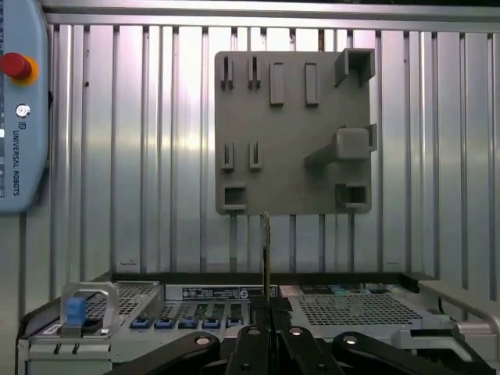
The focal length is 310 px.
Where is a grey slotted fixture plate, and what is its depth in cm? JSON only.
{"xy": [295, 137], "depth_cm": 41.0}
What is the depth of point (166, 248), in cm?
41.0
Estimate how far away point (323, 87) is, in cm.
41.3
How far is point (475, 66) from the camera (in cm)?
42.8
